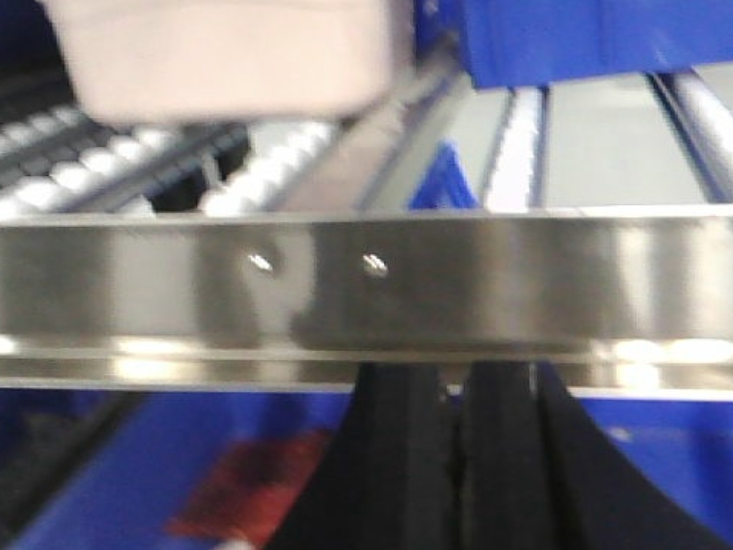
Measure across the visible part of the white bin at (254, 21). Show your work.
True size ≈ 28.8 cm
Edge pixels: (57, 32), (410, 14)
Size in pixels = sqrt((410 - 57)^2 + (32 - 14)^2) = 353 px
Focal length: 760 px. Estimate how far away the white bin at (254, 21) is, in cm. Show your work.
Distance from the camera = focal length * true size / size in pixels = 760 * 28.8 / 353 = 62.0 cm
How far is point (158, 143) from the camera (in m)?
0.628
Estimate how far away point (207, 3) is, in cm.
58.3
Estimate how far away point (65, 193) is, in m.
0.501
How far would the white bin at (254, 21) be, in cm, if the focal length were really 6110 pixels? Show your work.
Distance from the camera = focal length * true size / size in pixels = 6110 * 28.8 / 353 = 498.5 cm
